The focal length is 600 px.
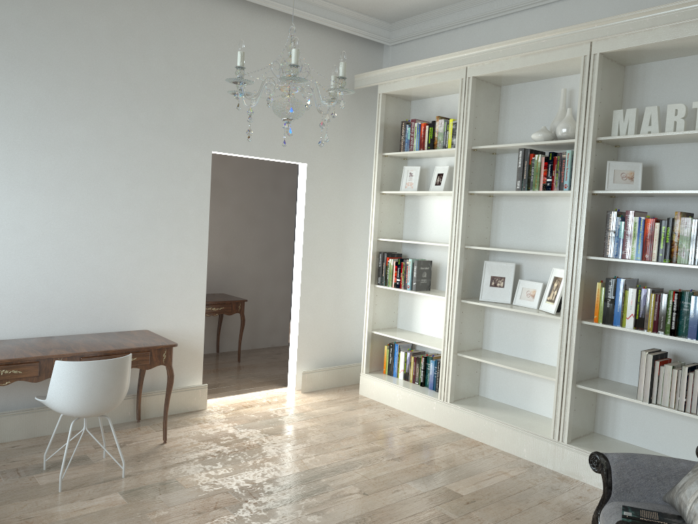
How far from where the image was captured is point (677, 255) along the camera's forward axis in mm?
3405

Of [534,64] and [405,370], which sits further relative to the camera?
[405,370]

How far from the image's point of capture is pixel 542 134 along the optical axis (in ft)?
13.2

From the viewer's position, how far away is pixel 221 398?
501 centimetres

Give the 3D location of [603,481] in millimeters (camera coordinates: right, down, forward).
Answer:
(1110, 956, 2636)

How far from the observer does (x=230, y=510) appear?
10.3 feet

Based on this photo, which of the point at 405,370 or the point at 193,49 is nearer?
the point at 193,49

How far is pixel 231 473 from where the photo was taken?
11.7 feet

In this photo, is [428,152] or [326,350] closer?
[428,152]

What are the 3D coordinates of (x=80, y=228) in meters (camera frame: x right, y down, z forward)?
(-1.82, -0.23, 4.10)

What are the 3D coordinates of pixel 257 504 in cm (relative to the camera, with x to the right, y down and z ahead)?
(-49, 128, 320)

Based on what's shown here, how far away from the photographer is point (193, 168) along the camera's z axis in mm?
4580

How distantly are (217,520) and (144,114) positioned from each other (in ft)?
9.13

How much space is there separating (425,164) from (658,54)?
2.07m

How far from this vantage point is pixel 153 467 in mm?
3598

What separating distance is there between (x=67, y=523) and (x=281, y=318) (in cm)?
434

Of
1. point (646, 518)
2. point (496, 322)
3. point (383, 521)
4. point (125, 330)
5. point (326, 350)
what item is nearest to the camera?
point (646, 518)

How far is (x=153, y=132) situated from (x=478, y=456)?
3216 millimetres

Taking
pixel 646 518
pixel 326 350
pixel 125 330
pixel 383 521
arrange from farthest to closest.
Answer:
pixel 326 350
pixel 125 330
pixel 383 521
pixel 646 518

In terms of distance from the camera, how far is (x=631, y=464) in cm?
261

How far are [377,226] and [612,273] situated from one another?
1.99m

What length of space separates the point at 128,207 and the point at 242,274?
101 inches

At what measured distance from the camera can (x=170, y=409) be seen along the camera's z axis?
453cm
